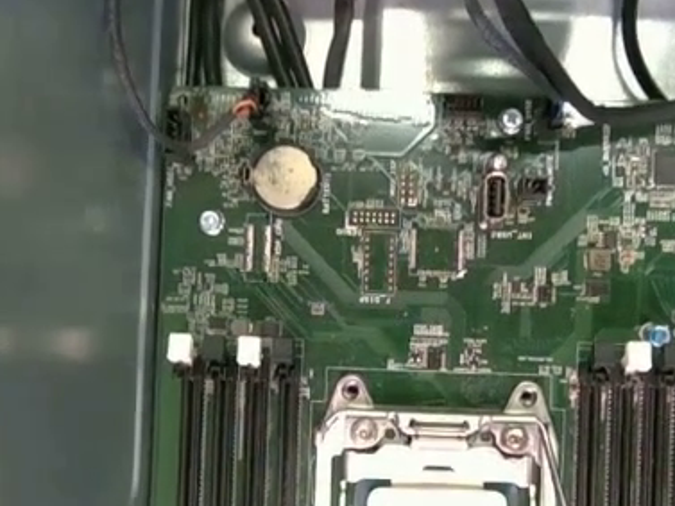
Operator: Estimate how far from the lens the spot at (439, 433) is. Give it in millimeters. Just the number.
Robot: 213
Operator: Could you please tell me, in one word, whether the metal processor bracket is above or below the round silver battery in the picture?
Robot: Below
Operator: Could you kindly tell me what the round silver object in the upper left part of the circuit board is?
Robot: It is a coin cell battery.
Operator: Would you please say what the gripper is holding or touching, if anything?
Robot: Nothing that can be seen
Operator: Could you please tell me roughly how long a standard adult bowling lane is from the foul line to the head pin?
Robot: About 18 metres (60 feet)
